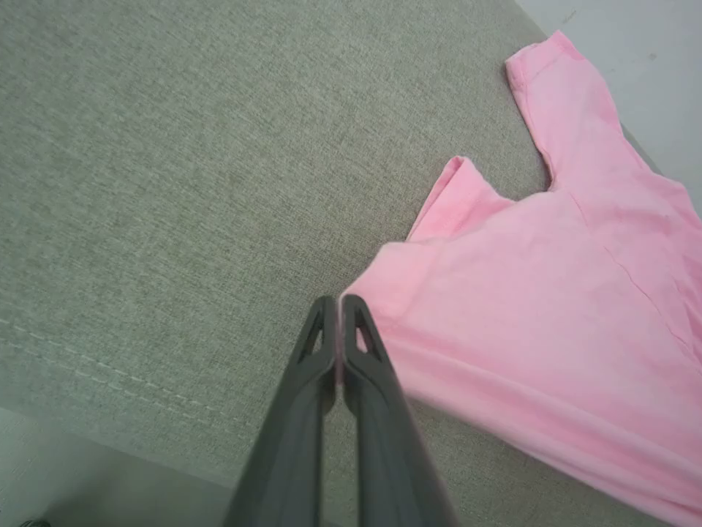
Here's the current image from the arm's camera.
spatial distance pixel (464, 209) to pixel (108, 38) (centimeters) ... 18.6
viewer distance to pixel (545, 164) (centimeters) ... 25.6
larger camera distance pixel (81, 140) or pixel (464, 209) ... pixel (464, 209)
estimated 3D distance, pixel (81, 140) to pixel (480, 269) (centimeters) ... 18.9
